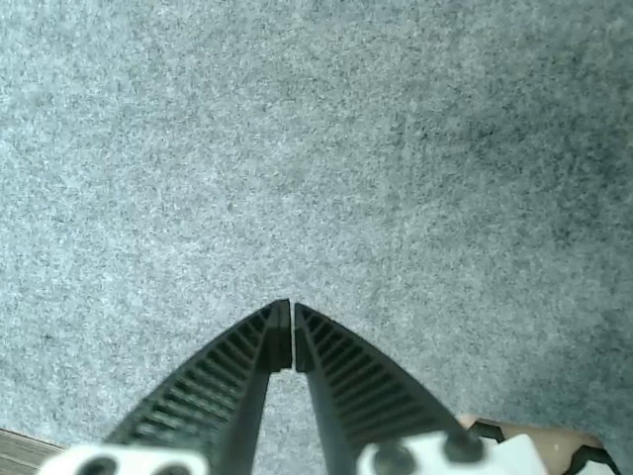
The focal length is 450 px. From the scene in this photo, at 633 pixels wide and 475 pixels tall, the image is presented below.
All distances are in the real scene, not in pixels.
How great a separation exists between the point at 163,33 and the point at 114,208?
111 millimetres

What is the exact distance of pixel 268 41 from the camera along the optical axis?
253mm

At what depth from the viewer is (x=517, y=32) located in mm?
225

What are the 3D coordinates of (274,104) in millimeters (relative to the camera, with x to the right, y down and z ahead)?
(-23, -77, 256)

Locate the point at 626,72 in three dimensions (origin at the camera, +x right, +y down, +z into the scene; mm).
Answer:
(151, -80, 216)

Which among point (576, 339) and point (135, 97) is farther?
point (135, 97)

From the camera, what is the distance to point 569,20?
0.718 feet

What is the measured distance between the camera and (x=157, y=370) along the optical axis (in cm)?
29.1

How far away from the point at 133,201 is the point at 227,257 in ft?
0.24

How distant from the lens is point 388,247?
0.25 meters

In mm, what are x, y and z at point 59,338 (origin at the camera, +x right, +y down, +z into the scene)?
(-174, 69, 306)

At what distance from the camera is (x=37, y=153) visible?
0.29 m

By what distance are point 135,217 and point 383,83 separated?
17.2cm

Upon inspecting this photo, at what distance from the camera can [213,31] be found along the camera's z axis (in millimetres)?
260

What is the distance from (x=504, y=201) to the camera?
0.768 feet

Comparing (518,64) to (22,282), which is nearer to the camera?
(518,64)

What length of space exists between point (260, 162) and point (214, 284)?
0.08m

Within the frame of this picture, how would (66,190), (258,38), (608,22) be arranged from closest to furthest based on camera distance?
(608,22), (258,38), (66,190)

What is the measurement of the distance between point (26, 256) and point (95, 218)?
0.06 metres

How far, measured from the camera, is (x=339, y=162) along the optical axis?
0.25m

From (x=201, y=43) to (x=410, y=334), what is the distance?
0.680ft

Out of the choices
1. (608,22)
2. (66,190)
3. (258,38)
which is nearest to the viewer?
(608,22)
